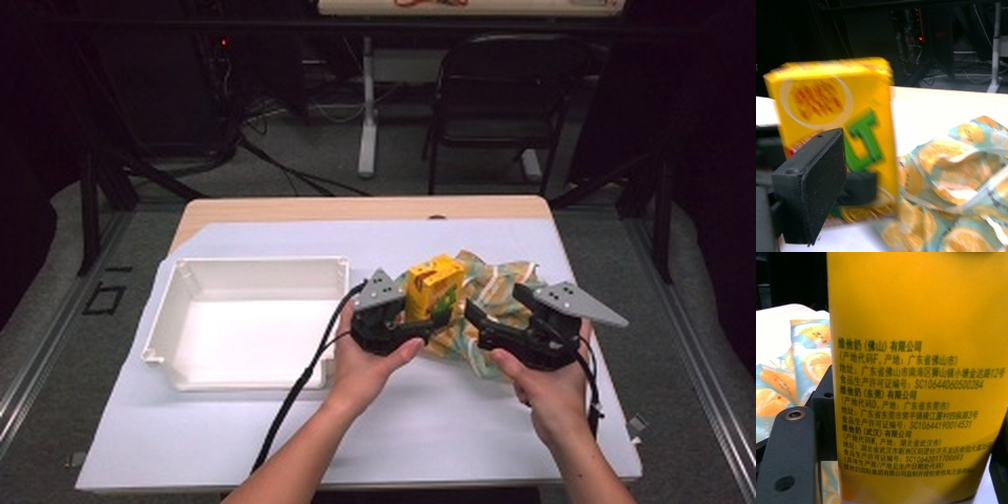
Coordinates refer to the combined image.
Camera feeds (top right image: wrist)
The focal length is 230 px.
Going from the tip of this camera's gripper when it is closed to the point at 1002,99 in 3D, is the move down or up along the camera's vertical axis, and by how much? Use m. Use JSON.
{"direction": "up", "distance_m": 0.063}

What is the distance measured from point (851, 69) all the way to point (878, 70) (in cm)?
1.5

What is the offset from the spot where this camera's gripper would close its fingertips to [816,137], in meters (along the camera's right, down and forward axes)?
(-0.047, -0.002, -0.022)

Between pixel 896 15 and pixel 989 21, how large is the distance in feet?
2.442

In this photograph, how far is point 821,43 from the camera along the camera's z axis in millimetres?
1542

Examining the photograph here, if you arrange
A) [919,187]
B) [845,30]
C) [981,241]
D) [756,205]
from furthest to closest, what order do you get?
[845,30] → [919,187] → [981,241] → [756,205]

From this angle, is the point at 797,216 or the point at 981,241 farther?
the point at 981,241

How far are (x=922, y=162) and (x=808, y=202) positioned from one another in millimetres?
151

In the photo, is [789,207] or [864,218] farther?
[864,218]

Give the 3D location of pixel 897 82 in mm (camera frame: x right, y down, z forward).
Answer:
(125, -342, 1795)

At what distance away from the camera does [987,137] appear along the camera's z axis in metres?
0.206

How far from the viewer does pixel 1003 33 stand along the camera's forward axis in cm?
148.7

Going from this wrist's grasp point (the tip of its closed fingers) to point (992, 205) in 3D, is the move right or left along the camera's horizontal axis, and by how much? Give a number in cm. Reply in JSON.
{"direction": "right", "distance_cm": 7.1}

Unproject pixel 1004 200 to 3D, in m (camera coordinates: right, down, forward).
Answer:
(0.104, 0.063, 0.182)

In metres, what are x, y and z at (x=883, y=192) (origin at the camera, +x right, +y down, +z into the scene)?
(0.001, 0.043, 0.149)

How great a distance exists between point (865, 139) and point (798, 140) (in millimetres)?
38

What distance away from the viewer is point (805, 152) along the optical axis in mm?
77

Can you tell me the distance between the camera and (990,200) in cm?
18.4

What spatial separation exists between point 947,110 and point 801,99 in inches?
14.54

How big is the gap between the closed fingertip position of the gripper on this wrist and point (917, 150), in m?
0.114

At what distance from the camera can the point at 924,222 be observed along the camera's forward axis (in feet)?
0.674

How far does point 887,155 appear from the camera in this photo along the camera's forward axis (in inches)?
5.57

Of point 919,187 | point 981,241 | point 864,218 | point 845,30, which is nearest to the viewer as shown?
point 864,218

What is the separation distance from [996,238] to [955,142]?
0.090 m

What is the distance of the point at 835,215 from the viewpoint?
15.5 cm

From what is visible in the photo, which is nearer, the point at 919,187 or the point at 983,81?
the point at 919,187

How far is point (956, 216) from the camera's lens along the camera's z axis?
0.203 m
